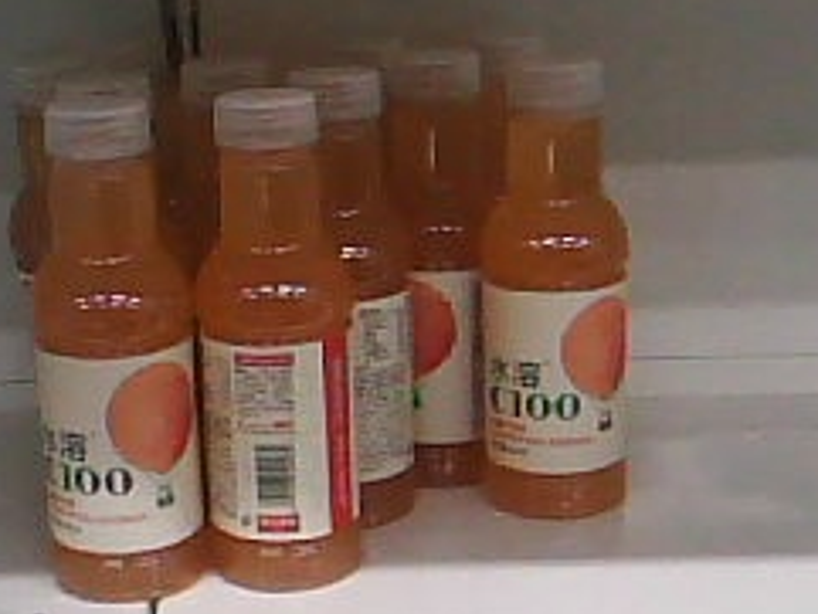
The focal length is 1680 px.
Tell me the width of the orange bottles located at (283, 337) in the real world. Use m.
Close to 0.059 m.
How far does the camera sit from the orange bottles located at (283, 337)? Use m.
0.644 m, roughly.
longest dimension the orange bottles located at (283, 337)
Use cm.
It's 19.7 cm long.
